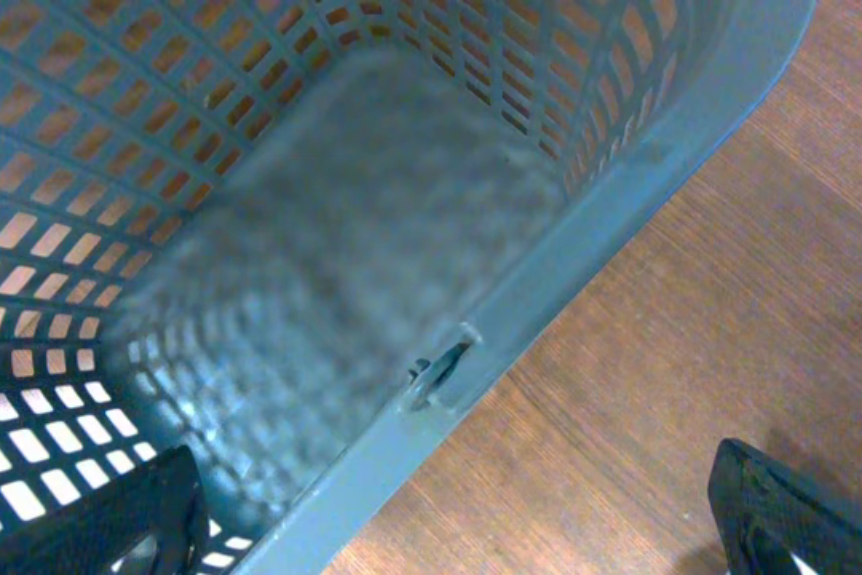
Input: What translation, sideways and vertical only, points the jaws at the grey basket located at (118, 98)? (Unit: centimeters) Return JSON. Use signs: + is right and up.
Output: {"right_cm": -19.3, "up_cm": 4.1}
Input: What forward distance along the gripper's axis separates the fingertips from the grey basket located at (118, 98)? (Unit: centimeters) Return JSON.
Output: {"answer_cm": 23.6}
